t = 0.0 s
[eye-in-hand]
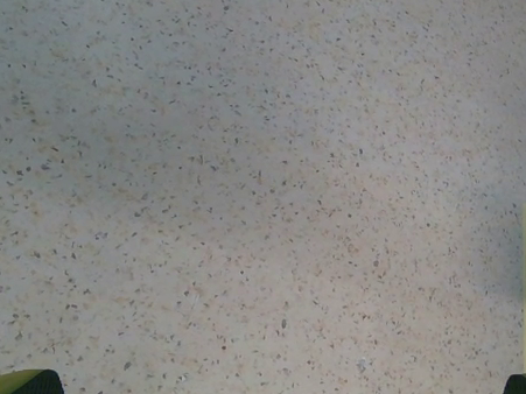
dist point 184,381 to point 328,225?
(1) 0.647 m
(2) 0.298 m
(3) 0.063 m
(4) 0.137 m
(4)
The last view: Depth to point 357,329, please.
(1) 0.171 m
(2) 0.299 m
(2)
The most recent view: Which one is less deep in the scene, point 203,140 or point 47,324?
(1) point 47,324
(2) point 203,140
(1)
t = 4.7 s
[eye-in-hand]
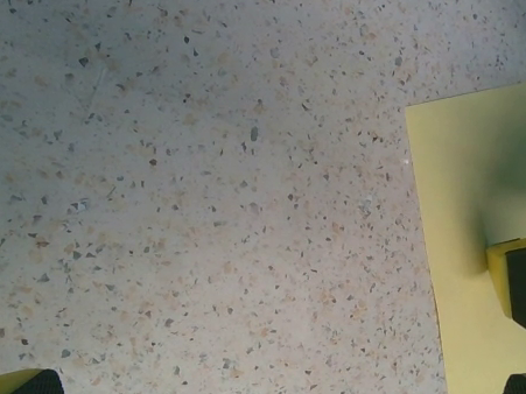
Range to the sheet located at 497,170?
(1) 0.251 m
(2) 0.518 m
(1)
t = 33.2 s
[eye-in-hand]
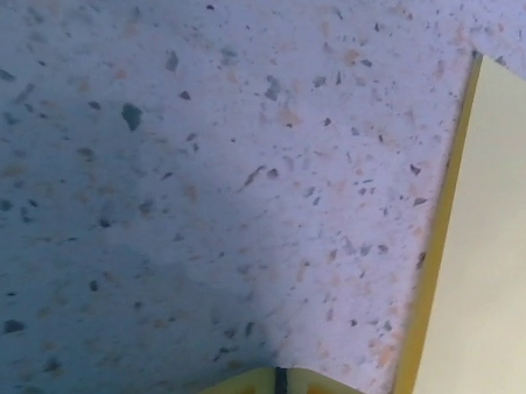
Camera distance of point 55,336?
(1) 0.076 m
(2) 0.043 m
(1)
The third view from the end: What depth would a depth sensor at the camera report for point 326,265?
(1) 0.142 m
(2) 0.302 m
(2)
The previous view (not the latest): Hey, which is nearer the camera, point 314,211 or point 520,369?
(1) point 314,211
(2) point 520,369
(1)
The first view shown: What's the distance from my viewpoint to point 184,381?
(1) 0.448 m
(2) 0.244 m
(2)
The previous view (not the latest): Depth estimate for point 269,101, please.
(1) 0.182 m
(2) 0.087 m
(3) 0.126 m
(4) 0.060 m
(1)
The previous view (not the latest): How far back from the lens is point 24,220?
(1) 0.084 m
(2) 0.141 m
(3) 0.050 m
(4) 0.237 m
(2)
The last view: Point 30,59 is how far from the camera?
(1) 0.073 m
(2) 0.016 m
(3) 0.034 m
(1)
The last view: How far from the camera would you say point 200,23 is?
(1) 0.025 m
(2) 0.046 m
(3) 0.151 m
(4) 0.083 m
(4)
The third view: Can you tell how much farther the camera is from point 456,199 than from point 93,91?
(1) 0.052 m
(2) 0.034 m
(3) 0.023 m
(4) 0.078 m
(2)
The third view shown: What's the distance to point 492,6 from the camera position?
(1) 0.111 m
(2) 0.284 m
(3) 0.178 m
(1)
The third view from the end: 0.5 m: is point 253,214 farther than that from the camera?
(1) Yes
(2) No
(2)
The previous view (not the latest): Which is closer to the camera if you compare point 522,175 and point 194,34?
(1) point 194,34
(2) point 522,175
(1)
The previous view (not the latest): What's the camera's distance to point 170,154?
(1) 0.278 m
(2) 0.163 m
(2)
